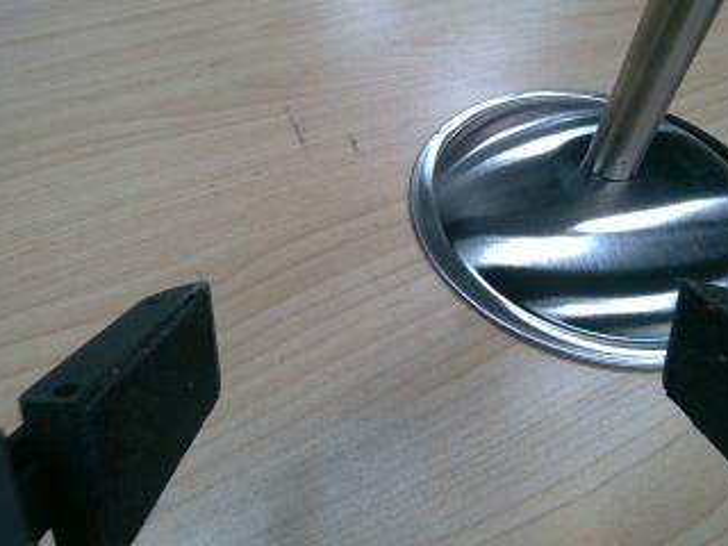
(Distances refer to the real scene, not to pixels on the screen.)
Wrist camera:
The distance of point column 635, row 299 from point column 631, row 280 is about 0.7 cm.
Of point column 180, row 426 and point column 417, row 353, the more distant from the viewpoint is point column 417, row 353.
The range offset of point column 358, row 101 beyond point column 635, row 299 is 7.8 cm.
